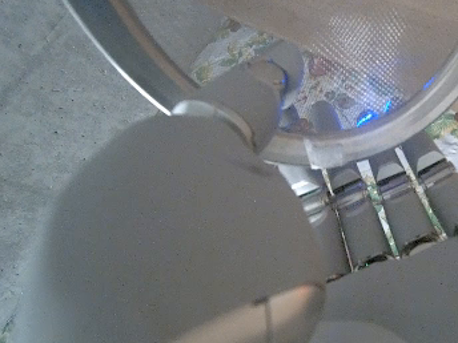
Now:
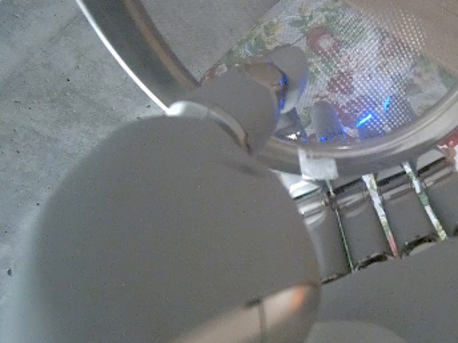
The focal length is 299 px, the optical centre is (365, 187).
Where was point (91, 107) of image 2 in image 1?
[23, 192]
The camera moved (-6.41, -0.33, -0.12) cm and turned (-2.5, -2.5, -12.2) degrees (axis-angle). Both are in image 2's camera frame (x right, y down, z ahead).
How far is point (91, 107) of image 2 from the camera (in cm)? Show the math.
In image 1: (23, 192)
Lens distortion: small, but non-square pixels can throw off triangulation
Estimated depth ≈ 60.5 cm
